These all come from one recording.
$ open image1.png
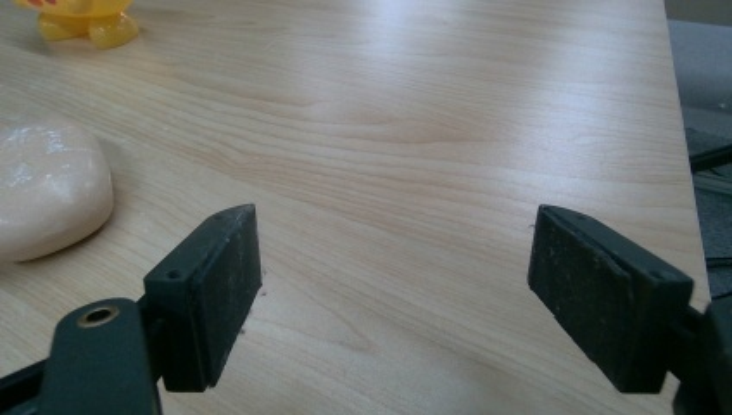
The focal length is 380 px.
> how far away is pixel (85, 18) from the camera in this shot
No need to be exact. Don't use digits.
thirty-two centimetres
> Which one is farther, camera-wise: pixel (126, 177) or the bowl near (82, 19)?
the bowl near (82, 19)
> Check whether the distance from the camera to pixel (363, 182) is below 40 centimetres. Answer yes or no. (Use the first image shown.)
yes
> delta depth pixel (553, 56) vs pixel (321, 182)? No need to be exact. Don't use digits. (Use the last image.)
nine centimetres
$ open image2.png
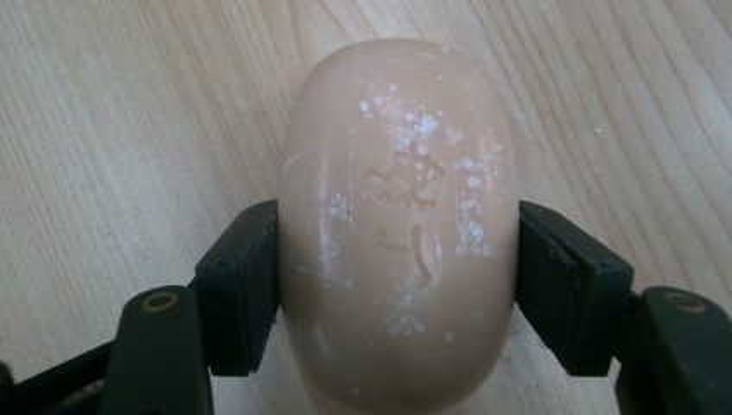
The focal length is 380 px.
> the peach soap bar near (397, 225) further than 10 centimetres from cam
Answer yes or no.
no
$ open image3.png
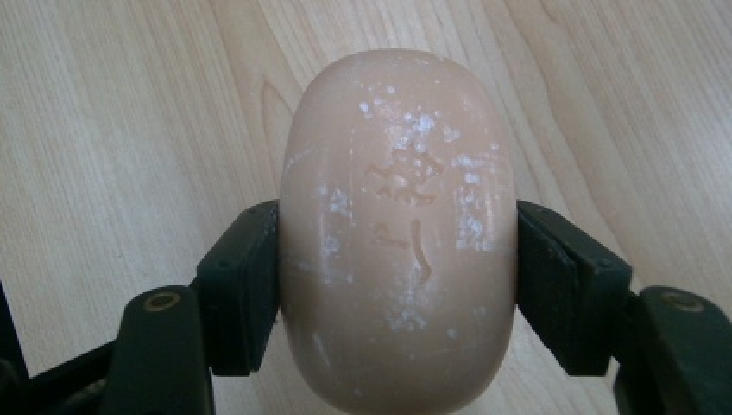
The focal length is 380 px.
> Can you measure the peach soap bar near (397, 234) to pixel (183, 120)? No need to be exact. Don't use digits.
thirteen centimetres
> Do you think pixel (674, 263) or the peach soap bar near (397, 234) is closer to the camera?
the peach soap bar near (397, 234)
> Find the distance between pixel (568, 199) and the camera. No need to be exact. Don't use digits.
sixteen centimetres
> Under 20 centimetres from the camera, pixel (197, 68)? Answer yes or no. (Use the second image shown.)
yes
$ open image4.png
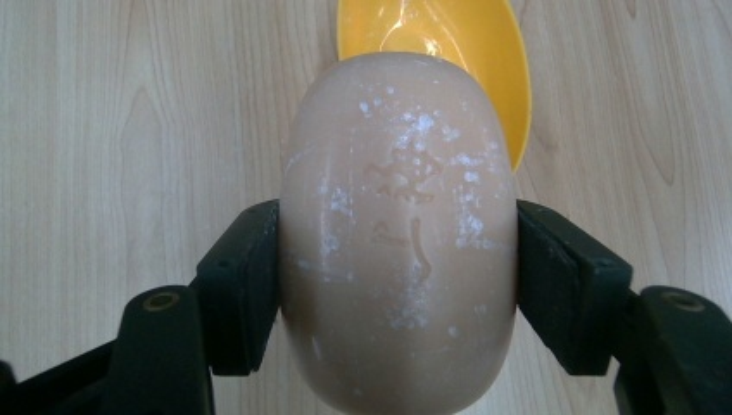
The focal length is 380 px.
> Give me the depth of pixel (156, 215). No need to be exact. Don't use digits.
twenty centimetres
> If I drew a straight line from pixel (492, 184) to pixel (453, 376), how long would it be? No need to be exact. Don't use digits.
four centimetres
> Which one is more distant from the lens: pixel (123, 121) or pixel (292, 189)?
pixel (123, 121)
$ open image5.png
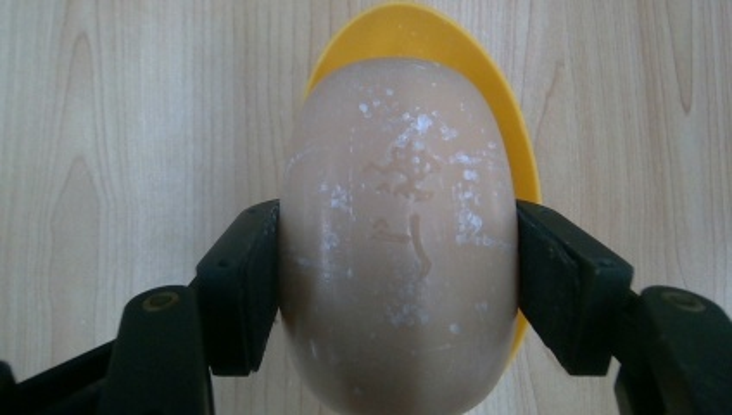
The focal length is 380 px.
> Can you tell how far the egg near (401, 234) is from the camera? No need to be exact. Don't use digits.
seven centimetres
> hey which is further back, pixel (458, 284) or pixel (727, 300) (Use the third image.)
pixel (727, 300)
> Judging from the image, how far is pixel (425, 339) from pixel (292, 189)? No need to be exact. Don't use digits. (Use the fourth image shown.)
four centimetres
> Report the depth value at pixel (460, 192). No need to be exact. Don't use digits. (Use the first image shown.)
seventeen centimetres
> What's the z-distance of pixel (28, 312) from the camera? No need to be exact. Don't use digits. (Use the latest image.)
seventeen centimetres
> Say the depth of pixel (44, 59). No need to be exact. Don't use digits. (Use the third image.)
sixteen centimetres
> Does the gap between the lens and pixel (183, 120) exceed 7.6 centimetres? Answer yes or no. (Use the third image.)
yes
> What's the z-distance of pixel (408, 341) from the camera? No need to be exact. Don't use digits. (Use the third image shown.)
seven centimetres
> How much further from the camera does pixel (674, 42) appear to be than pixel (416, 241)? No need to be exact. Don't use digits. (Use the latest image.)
ten centimetres
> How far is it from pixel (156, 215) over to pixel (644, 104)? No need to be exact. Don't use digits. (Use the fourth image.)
twenty-seven centimetres
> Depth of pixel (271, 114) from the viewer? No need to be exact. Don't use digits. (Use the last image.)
seventeen centimetres
